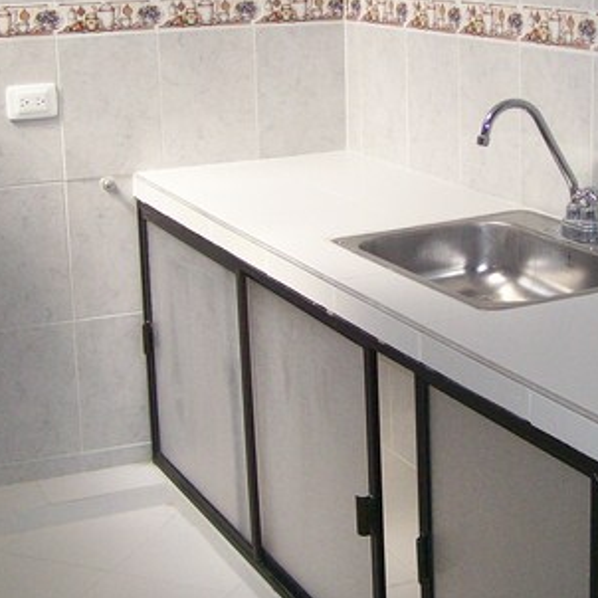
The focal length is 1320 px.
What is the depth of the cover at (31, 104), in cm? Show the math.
Opposite edges: (4, 102), (59, 102)
True size ~ 13.0 cm
Apparent size = 59 - 4 = 55 px
Distance from the camera = focal length * true size / apparent size = 1320 * 13.0 / 55 = 312.0 cm
